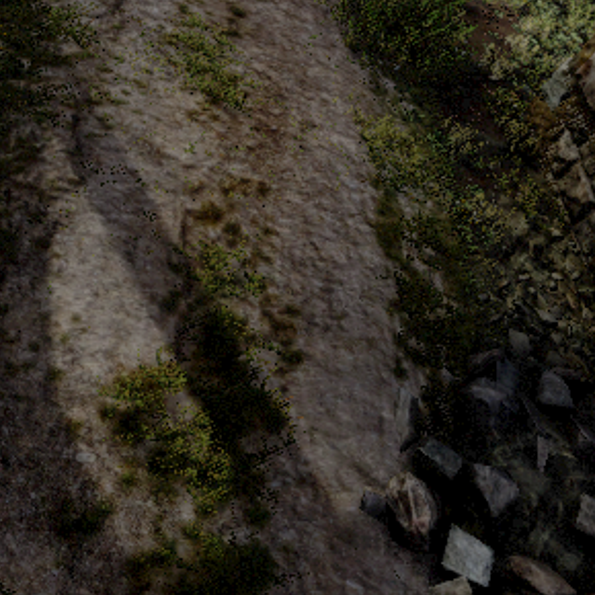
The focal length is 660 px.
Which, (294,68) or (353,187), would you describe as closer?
(353,187)

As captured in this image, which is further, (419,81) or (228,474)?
(419,81)

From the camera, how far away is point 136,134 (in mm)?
5373

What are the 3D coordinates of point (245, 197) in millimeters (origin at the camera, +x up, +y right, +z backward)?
(869, -448, -5451)

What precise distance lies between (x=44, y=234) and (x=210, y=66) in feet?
8.36

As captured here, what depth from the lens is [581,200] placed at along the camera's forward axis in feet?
22.4

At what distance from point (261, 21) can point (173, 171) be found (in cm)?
254

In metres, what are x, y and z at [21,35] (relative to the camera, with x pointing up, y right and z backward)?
(2.38, -2.51, -5.55)

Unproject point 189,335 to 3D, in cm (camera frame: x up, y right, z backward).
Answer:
(-22, -75, -463)

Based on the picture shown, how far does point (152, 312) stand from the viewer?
464 cm

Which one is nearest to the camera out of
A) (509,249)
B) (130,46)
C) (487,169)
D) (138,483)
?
(138,483)

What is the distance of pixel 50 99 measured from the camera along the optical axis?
5.24 meters

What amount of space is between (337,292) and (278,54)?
2.90 metres

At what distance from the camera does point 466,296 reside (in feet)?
19.7

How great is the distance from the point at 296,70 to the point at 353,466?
13.1ft

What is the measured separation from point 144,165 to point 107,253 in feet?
3.05

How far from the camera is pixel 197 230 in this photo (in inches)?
201

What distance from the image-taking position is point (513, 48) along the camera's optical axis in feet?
27.8

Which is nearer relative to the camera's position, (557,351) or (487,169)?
(557,351)

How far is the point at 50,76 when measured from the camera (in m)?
5.38

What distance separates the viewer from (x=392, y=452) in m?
4.75

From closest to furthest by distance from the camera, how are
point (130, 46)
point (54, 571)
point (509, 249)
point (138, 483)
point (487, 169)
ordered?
point (54, 571) < point (138, 483) < point (130, 46) < point (509, 249) < point (487, 169)

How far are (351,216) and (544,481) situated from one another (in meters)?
2.45
